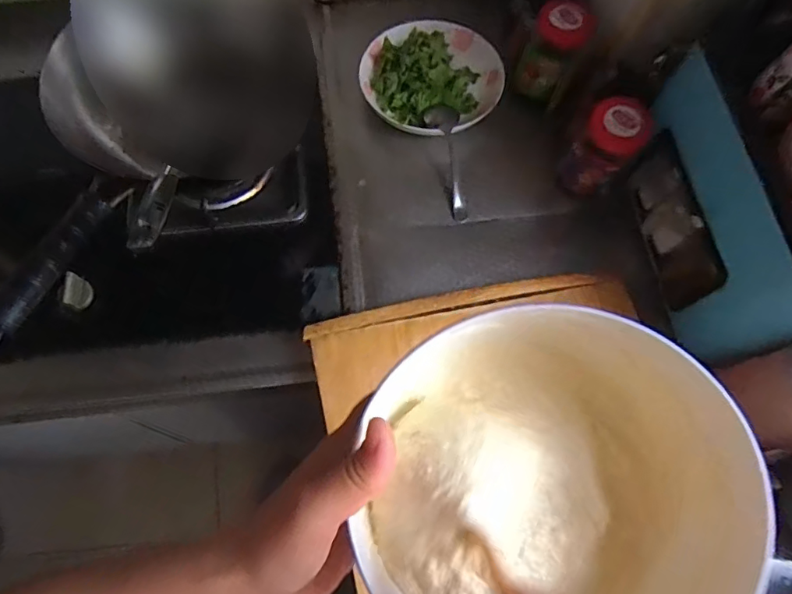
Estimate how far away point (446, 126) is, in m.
0.633
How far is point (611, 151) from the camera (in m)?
0.573
